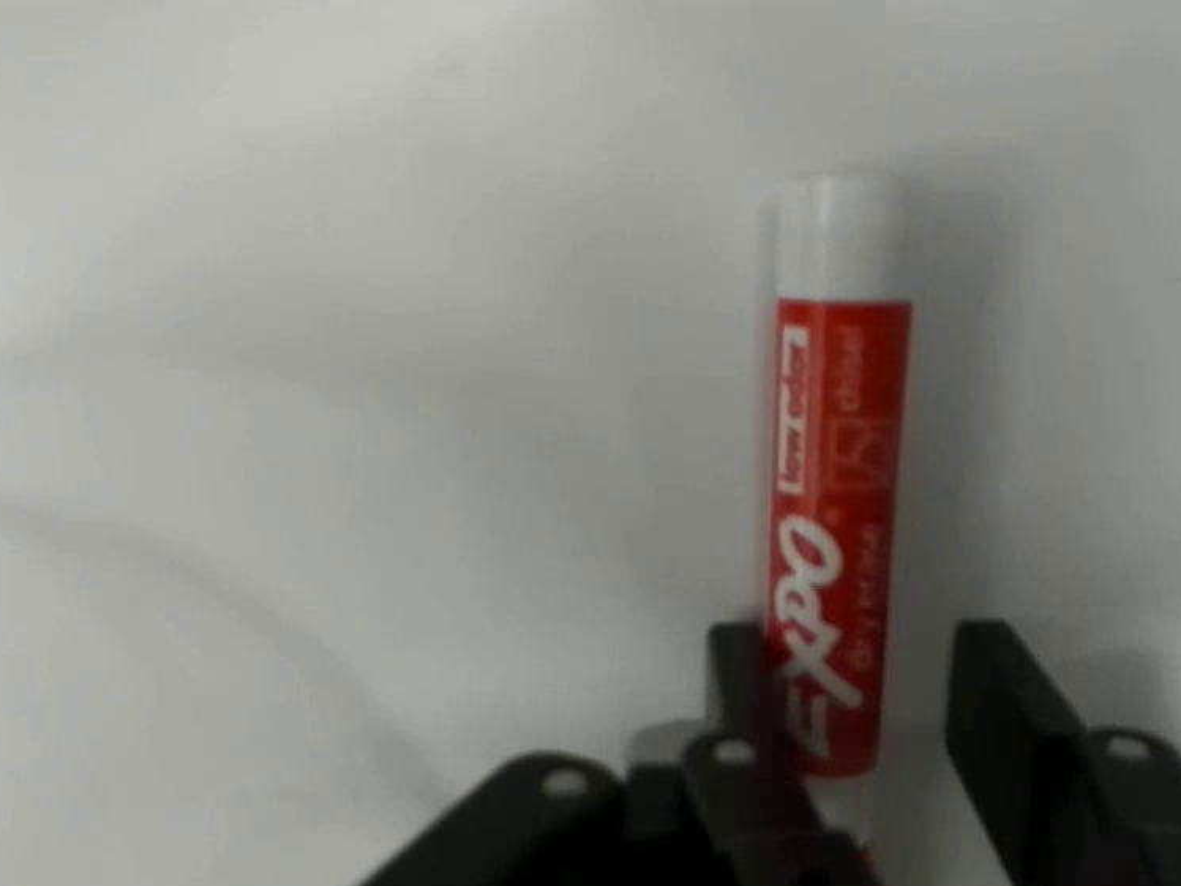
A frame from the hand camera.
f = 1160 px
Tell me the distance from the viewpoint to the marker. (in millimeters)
about 145 mm
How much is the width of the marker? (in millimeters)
about 16 mm
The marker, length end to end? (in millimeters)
about 77 mm
